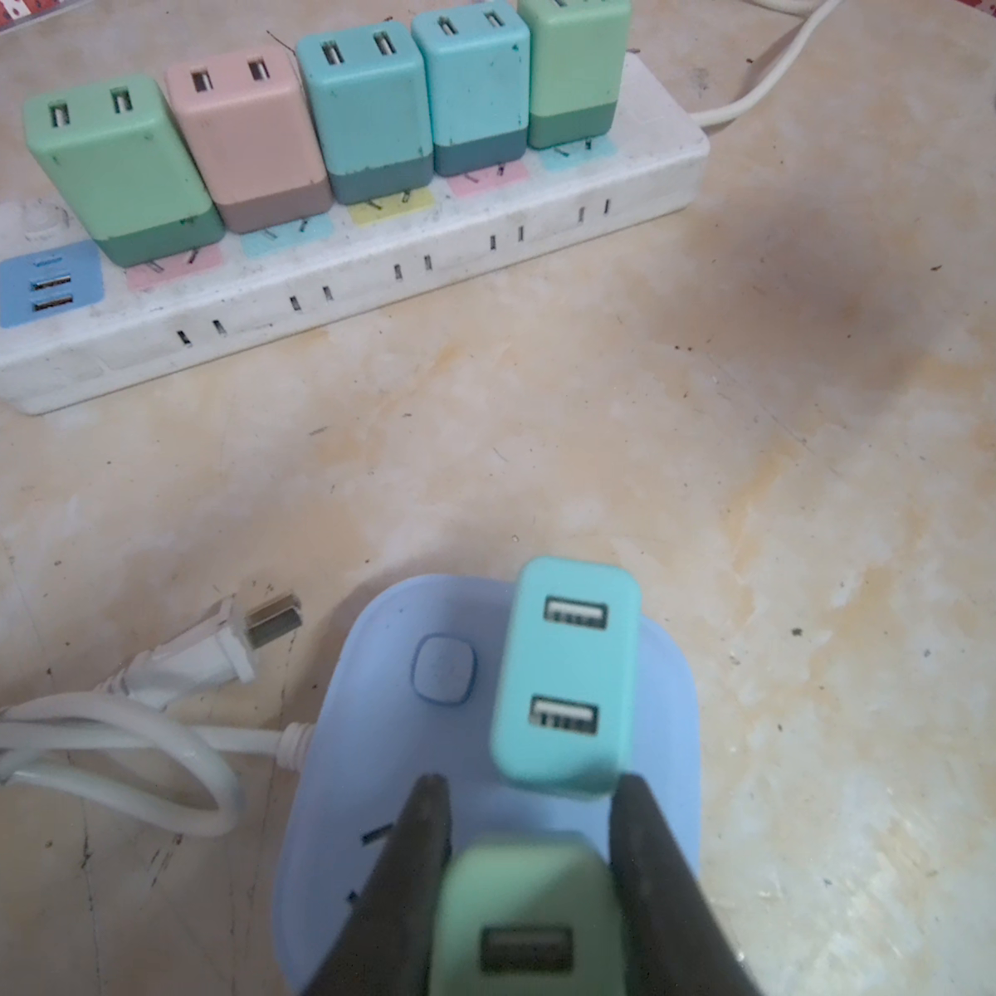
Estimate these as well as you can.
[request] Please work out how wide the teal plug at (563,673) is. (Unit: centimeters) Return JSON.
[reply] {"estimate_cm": 2.5}
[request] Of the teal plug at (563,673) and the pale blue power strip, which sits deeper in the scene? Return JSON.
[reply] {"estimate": "pale blue power strip"}
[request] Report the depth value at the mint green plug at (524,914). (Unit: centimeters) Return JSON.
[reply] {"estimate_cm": 6.6}
